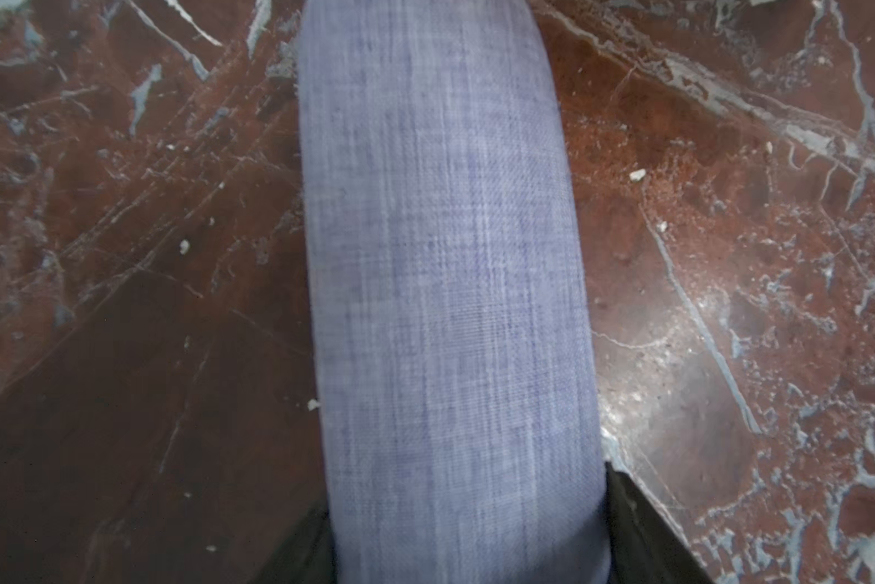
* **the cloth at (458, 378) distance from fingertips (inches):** 1.6
